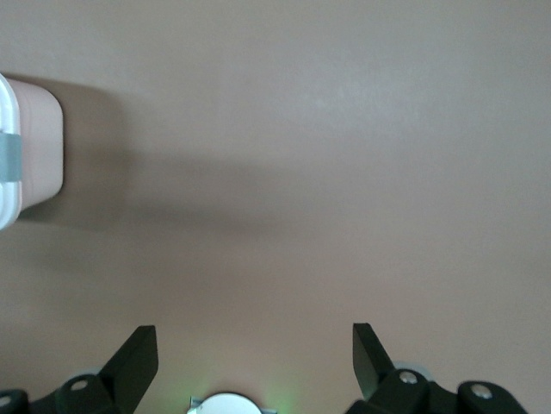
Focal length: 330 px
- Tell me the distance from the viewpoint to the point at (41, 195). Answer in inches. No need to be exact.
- Somewhere near 21 inches.
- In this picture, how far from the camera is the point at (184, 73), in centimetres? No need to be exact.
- I'd say 55 centimetres.
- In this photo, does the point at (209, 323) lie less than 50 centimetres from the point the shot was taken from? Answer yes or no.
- no
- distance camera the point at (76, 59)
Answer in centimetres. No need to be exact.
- Maybe 55 centimetres.
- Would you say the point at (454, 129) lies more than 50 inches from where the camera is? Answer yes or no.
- no
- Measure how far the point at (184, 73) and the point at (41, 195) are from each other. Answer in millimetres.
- Around 307 millimetres, point to point.
